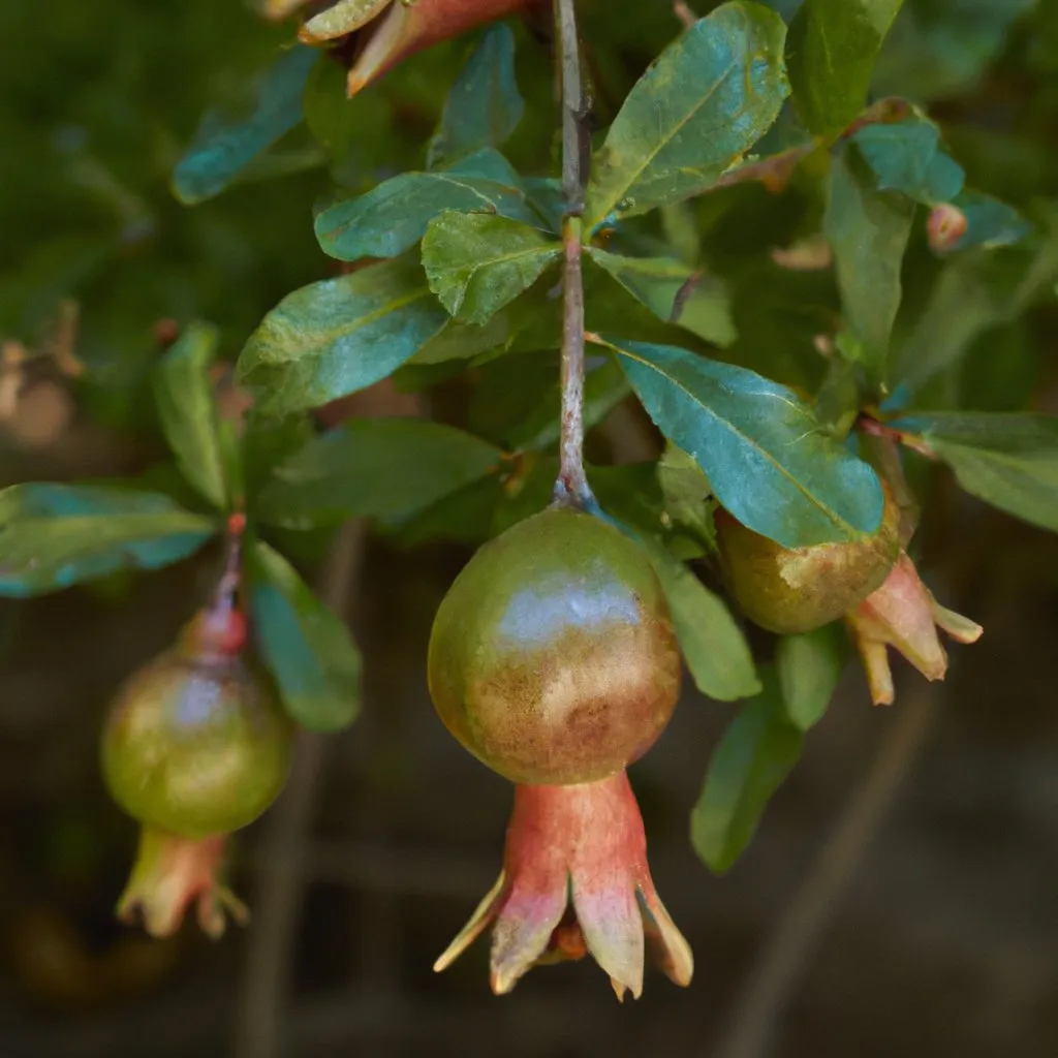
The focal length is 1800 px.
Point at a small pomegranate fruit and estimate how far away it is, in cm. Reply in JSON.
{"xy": [564, 740], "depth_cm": 23.5}
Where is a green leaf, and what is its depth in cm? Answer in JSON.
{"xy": [754, 445], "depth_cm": 24.1}
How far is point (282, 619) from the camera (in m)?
0.316
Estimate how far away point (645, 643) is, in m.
0.237
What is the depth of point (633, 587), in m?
0.238
